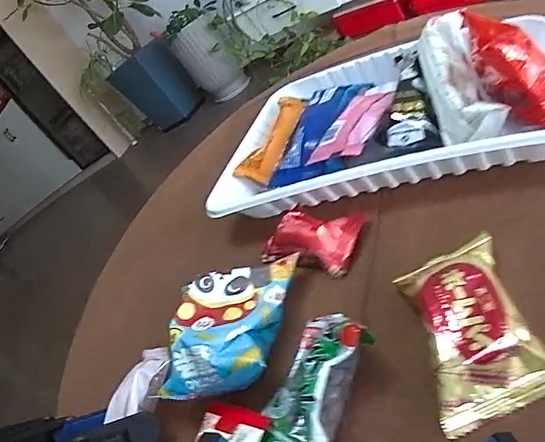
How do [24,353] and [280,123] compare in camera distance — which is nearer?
[280,123]

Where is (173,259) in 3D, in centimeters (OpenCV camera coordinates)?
(-8.6, 3.1, 37.5)

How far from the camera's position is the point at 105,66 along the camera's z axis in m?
2.53

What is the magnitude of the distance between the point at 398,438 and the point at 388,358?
1.59 inches

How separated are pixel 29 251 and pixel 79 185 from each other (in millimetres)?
650

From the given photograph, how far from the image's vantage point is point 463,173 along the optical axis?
245 mm

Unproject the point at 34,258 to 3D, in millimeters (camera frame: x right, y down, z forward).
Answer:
(-1759, 167, 2893)

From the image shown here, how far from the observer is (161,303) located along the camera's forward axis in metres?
0.33

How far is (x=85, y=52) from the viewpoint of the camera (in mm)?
2720

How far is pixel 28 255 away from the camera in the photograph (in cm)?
307.7

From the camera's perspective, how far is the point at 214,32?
2143 mm

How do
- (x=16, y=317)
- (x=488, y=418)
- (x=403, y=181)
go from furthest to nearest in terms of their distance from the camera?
(x=16, y=317)
(x=403, y=181)
(x=488, y=418)

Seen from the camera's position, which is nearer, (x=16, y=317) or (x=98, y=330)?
(x=98, y=330)

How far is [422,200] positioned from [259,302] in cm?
11.2

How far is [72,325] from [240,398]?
1808 mm

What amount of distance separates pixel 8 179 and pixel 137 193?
2264mm

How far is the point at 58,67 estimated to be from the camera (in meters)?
2.64

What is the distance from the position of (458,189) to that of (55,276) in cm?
250.1

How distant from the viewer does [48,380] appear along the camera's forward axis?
162.8 cm

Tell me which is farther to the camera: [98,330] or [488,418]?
[98,330]

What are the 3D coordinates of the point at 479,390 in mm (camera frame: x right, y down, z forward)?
(76, 61, 140)

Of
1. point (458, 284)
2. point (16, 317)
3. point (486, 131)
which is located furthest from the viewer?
point (16, 317)

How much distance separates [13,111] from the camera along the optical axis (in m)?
2.97
